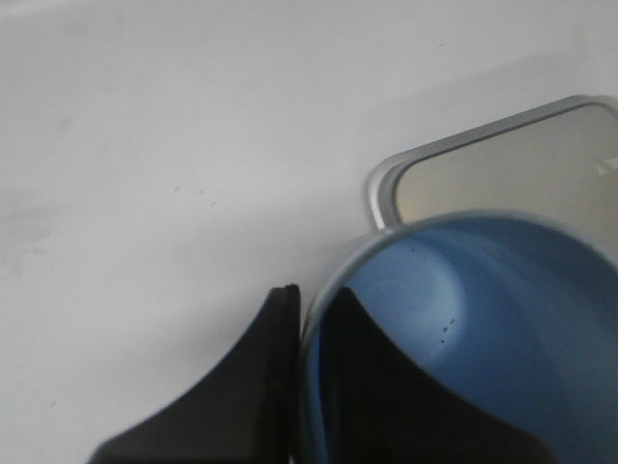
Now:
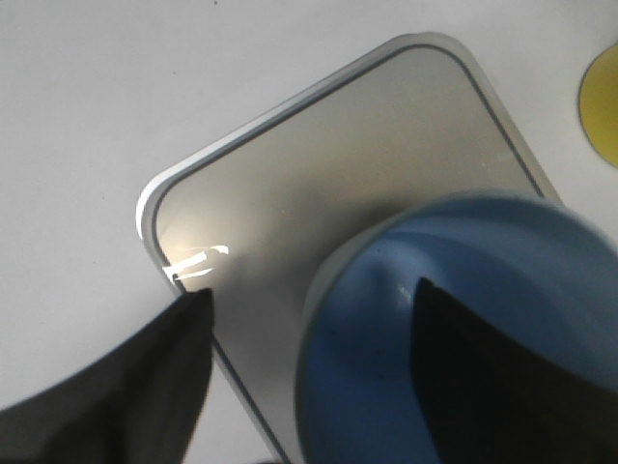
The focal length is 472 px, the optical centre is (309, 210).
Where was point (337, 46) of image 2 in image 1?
[517, 96]
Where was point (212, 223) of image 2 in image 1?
[435, 196]
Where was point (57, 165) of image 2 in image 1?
[310, 139]
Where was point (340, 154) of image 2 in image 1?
[529, 167]
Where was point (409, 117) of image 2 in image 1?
[580, 152]
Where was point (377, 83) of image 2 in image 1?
[561, 124]
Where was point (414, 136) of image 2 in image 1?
[582, 166]
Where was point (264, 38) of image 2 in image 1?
[466, 80]
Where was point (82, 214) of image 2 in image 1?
[320, 176]
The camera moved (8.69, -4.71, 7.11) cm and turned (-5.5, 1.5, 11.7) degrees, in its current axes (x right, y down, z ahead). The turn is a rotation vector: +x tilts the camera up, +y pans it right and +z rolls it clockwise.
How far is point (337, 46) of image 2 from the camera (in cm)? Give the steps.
In image 1: (517, 96)
Lens distortion: small
Corrected for the turn = (517, 96) rotated by (5.5, -1.5, -11.7) degrees = (476, 9)
Parallax in x = 476 - 337 = 139 px
Pixels from centre = 476 - 309 = 167 px
Depth = (focal length * move right - pixels from centre * move ahead) / parallax = (472 * 8.69 - 167 * 7.11) / 139 = (4101.68 - 1187.37) / 139 = 2914.31 / 139 = 21.0 cm
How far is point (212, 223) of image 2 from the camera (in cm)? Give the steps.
In image 1: (435, 196)
Lens distortion: small
Corrected for the turn = (435, 196) rotated by (5.5, -1.5, -11.7) degrees = (413, 127)
Parallax in x = 413 - 212 = 201 px
Pixels from centre = 413 - 309 = 104 px
Depth = (focal length * move right - pixels from centre * move ahead) / parallax = (472 * 8.69 - 104 * 7.11) / 201 = (4101.68 - 739.44) / 201 = 3362.24 / 201 = 16.7 cm
